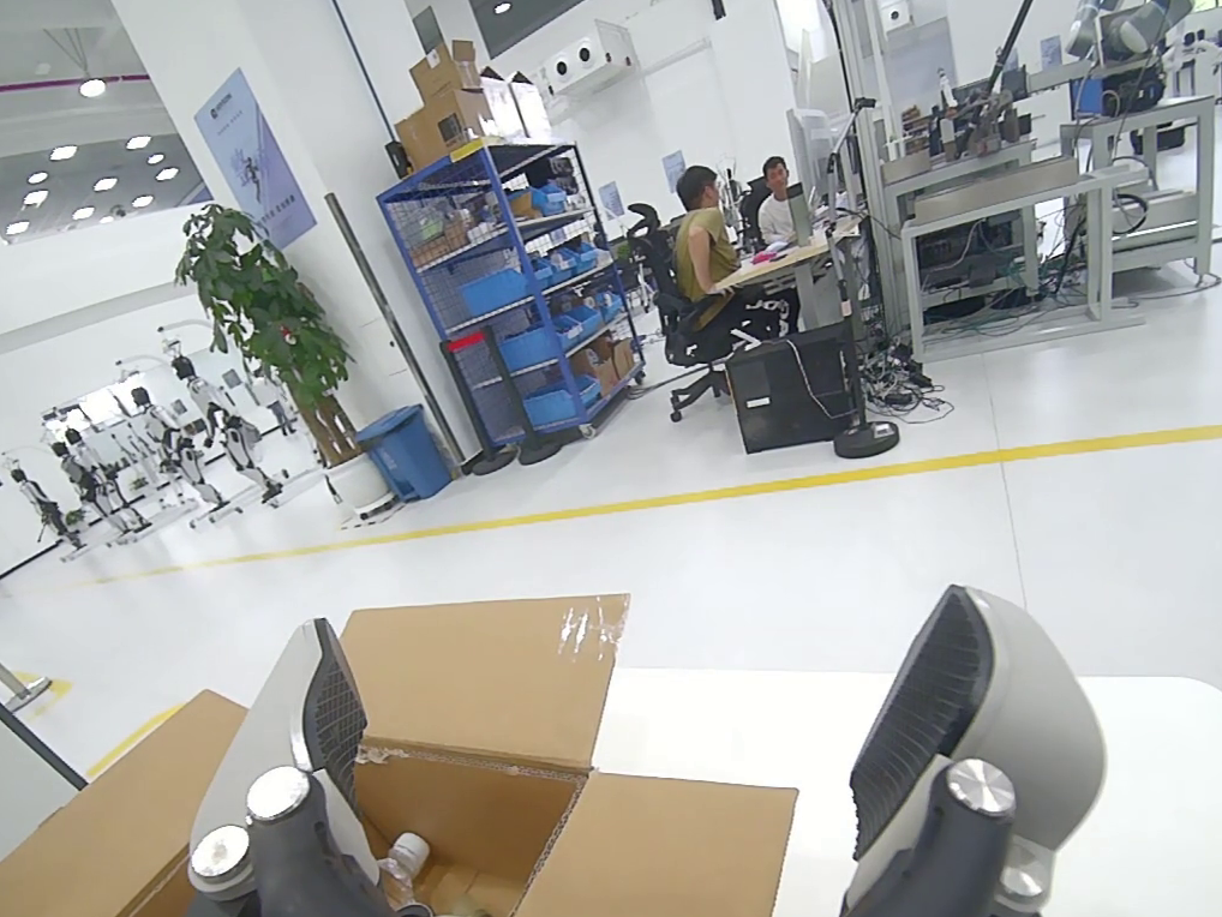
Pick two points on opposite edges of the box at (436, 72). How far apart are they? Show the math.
Real size ≈ 36.3 cm
Edge pixels: (413, 79), (476, 62)
Apparent size = sqrt((476 - 413)^2 + (79 - 62)^2) = 65 px
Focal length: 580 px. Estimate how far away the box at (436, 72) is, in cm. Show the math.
Distance from the camera = focal length * real size / apparent size = 580 * 36.3 / 65 = 323.9 cm
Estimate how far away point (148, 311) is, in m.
5.68
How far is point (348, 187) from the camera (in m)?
3.25
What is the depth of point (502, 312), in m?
3.51
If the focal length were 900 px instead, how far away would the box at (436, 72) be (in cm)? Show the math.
Distance from the camera = focal length * real size / apparent size = 900 * 36.3 / 65 = 502.6 cm
